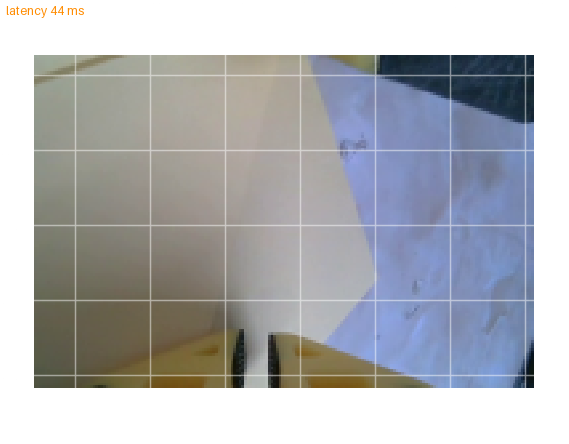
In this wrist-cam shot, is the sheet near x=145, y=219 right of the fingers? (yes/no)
No
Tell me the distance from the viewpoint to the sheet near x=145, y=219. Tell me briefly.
The sheet near x=145, y=219 lies at roughly 7.9cm from the camera.
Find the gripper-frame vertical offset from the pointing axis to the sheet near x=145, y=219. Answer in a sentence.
In the wrist view, the vertical jog that puts the tool tip in line with the sheet near x=145, y=219 is 3.6cm up.
